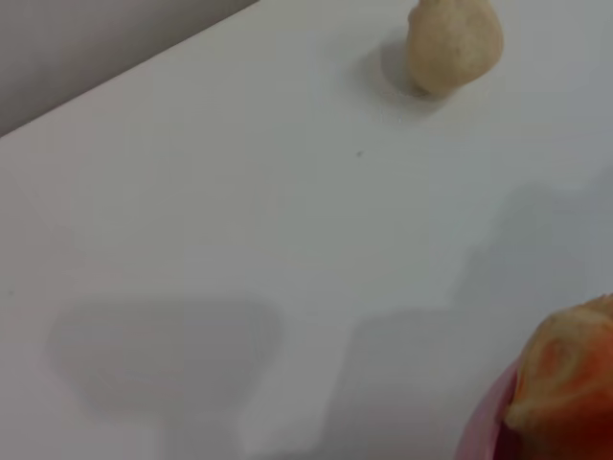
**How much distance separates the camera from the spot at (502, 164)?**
about 34.6cm

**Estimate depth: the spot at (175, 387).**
about 26.7cm

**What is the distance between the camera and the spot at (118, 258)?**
about 29.6cm

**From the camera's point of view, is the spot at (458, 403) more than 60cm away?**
no

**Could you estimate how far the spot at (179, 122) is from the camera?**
about 34.1cm

